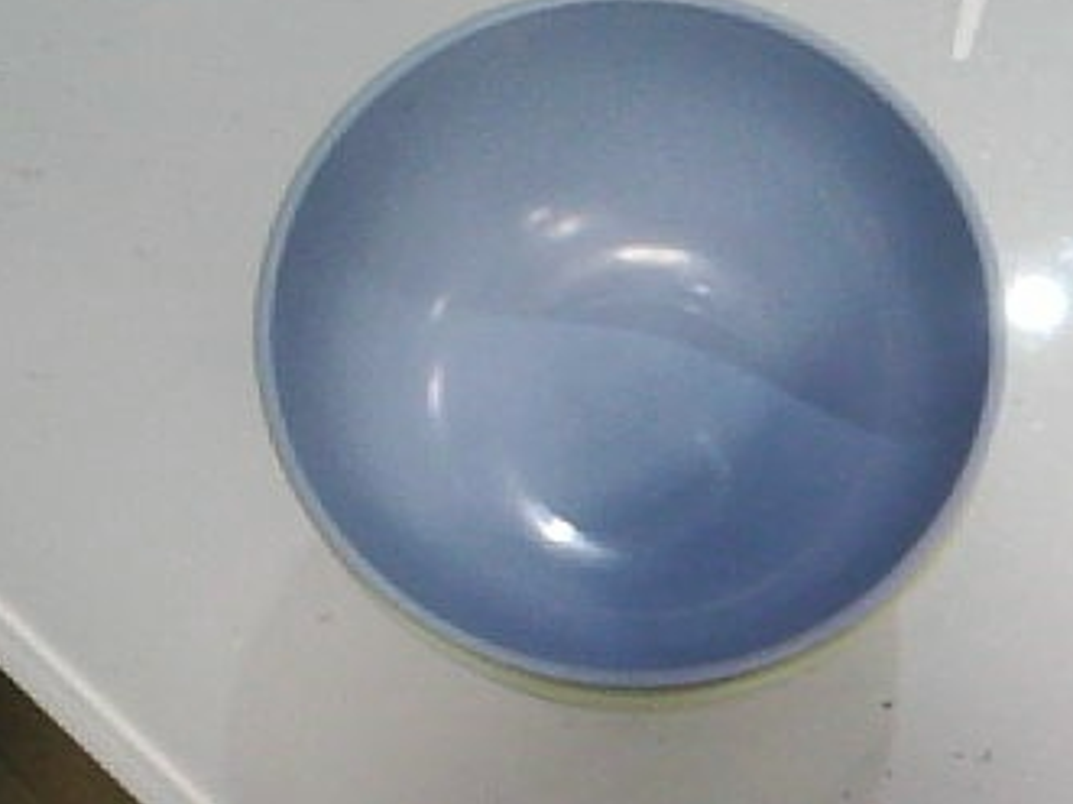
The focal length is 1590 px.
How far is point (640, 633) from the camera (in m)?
0.317
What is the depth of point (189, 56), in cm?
39.1
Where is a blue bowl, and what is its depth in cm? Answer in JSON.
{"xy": [627, 293], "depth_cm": 34.4}
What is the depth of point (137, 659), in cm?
34.2
